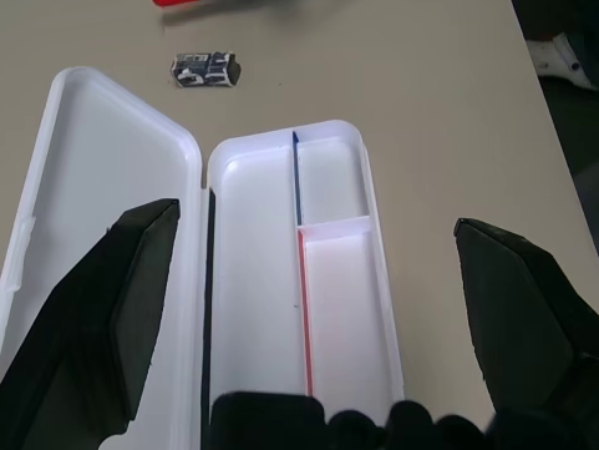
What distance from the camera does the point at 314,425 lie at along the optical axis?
0.06 m

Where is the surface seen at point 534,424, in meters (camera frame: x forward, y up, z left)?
(0.064, -0.025, -0.030)

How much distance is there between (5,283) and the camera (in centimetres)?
15.9

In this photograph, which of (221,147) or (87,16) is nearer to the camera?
(221,147)

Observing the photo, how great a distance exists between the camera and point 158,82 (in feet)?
1.06

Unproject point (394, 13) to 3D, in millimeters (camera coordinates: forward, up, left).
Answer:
(308, 135, -60)

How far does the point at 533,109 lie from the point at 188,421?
0.745 feet

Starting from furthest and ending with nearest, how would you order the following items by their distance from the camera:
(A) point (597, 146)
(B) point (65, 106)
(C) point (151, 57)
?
1. (A) point (597, 146)
2. (C) point (151, 57)
3. (B) point (65, 106)

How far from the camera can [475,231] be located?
0.11m

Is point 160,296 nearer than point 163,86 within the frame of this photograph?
Yes

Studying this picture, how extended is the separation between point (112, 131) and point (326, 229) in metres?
0.11

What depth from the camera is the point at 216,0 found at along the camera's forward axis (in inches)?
13.88

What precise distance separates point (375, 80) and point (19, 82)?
265mm

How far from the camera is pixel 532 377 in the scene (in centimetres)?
8.7

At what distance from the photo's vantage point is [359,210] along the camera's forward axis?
246 mm

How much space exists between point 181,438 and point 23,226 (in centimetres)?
10.4

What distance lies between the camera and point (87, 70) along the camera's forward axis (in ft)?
0.69

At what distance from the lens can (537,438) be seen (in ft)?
0.20

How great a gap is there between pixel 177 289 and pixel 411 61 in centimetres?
18.7

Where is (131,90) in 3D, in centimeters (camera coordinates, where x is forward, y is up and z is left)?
(32.7, 9.2, 11.5)

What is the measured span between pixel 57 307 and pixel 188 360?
14.5 cm

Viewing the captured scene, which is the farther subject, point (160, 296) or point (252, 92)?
point (252, 92)

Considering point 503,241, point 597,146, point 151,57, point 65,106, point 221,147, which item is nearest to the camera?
point 503,241
